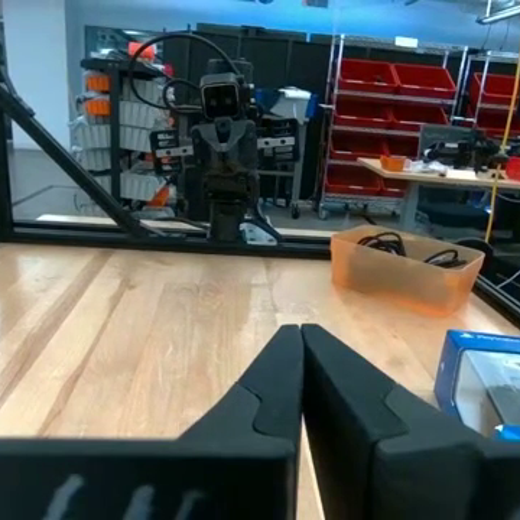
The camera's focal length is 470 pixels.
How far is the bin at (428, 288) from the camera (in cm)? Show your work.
Actual span ≈ 19.1 cm
Opposite edges: (331, 251), (471, 287)
Span in pixels = √((471 - 331)² + (287 - 251)²) = 145 px
Depth = focal length · actual span / span in pixels = 470 · 19.1 / 145 = 61.9 cm
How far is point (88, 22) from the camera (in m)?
4.785
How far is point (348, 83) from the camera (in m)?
3.878
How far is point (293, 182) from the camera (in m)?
4.437
